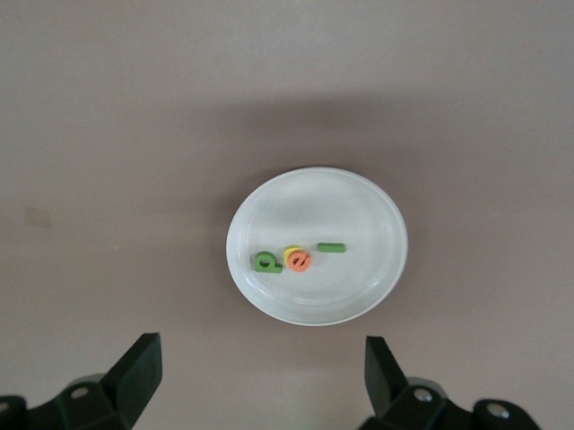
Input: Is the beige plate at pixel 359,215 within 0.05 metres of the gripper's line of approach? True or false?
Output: false
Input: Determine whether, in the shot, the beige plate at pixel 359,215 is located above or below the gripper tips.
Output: above
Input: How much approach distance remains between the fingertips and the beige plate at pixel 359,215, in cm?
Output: ~22.7 centimetres
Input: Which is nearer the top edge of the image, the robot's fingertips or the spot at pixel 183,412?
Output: the robot's fingertips
